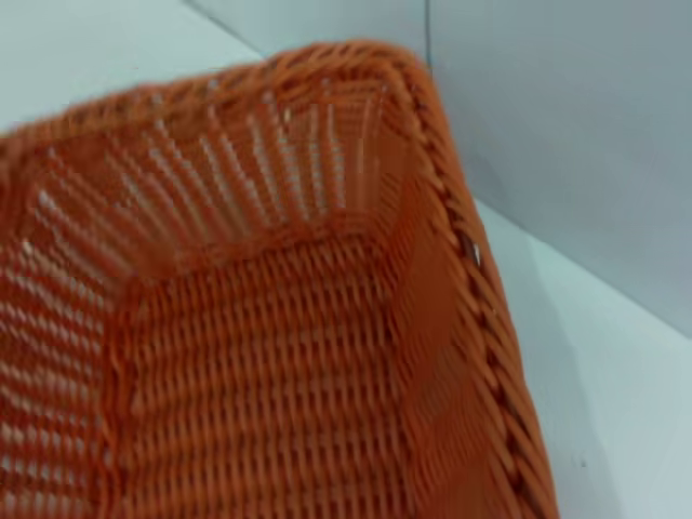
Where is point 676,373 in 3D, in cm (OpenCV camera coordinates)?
(15.7, 5.5, 32.2)

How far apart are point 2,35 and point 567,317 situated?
0.495 m

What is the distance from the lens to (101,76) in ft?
1.617

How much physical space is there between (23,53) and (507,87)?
0.405 meters

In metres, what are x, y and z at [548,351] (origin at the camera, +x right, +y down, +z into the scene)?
(0.100, 0.047, 0.337)

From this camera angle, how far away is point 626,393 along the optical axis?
0.318 m

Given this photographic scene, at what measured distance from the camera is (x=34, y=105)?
48.4cm

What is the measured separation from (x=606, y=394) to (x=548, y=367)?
2.9 cm

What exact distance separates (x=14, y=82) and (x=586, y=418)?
0.464 metres

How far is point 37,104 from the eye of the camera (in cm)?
48.4

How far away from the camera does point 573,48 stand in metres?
0.267

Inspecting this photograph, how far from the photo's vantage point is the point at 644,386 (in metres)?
0.319

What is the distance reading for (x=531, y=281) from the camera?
362mm

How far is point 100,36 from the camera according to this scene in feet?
1.716

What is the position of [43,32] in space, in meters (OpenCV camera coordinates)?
(-0.251, -0.185, 0.536)

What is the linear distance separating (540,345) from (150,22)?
39.4 cm

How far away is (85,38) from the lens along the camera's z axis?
523 mm
